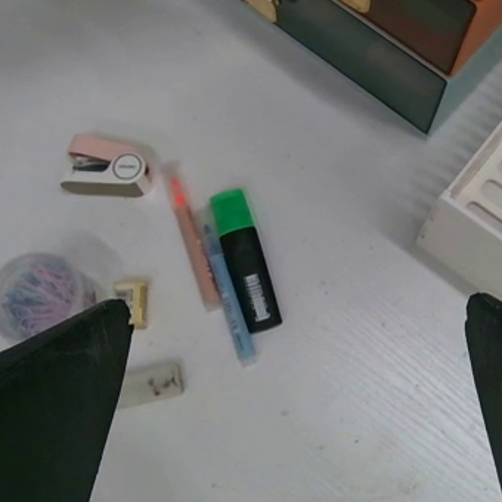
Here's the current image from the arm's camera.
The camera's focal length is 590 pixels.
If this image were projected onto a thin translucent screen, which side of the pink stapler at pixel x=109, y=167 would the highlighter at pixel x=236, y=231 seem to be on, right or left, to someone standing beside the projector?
Right
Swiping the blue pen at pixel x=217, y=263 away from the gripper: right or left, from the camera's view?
Left
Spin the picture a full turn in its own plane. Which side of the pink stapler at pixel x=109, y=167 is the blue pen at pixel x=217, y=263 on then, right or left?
Right
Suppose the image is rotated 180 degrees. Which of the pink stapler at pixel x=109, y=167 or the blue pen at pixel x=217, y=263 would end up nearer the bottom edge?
The pink stapler
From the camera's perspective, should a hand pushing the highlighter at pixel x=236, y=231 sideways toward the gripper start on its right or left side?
Left
